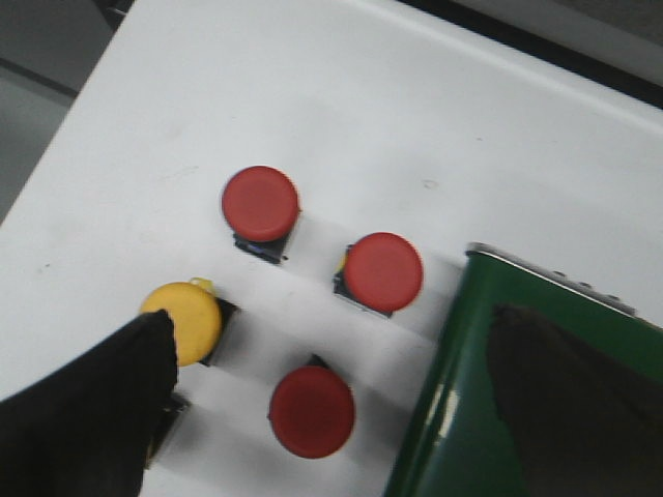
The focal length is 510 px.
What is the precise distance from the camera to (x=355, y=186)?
1.074 feet

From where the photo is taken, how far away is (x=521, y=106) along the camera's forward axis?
345 millimetres

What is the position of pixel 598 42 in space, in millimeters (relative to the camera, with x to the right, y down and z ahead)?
(169, -117, 328)

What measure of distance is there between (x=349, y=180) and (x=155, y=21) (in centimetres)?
17.1

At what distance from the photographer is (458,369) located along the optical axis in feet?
0.78

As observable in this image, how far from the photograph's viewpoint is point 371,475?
0.947 ft

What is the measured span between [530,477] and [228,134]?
278 millimetres

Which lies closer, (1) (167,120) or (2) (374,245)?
(2) (374,245)

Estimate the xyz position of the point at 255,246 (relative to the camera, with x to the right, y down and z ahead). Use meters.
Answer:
(-0.043, 0.011, 0.282)

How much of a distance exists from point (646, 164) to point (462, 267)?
14.5 cm

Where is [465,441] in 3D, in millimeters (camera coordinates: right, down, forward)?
(60, 96, 232)

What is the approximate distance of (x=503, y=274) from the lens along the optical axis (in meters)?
0.25

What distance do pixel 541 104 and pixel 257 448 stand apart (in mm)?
283

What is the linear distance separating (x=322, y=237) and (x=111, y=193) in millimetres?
134

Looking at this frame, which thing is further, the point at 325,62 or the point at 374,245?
the point at 325,62

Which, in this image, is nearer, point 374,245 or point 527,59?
point 374,245

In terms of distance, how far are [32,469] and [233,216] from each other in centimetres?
18.8

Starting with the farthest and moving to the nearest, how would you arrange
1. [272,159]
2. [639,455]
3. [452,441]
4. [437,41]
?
[437,41] > [272,159] > [452,441] > [639,455]

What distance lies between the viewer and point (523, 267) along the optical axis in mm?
249

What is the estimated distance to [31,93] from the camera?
3.627 ft

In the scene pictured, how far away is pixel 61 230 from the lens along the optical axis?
312 millimetres

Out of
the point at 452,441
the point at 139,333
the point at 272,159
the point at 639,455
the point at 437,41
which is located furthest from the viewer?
the point at 437,41

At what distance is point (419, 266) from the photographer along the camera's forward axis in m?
0.24
